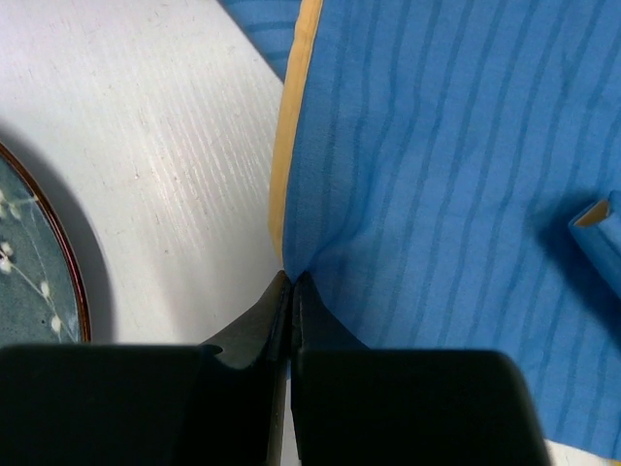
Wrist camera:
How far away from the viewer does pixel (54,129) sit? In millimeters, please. 178
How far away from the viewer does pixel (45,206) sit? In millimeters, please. 157
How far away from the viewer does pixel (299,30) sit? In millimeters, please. 150
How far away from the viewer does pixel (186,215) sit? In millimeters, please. 177
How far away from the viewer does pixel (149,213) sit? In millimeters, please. 179
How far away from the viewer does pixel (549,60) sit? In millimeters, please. 151
